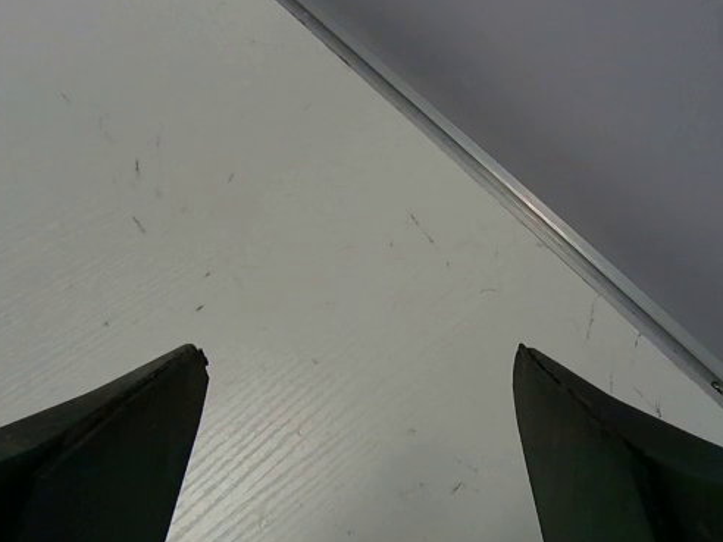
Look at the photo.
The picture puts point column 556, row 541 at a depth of 11 centimetres.
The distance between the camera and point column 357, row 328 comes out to 33 centimetres.
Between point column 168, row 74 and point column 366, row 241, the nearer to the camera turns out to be point column 366, row 241.
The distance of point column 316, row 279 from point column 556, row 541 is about 25 centimetres.
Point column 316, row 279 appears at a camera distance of 35 centimetres.
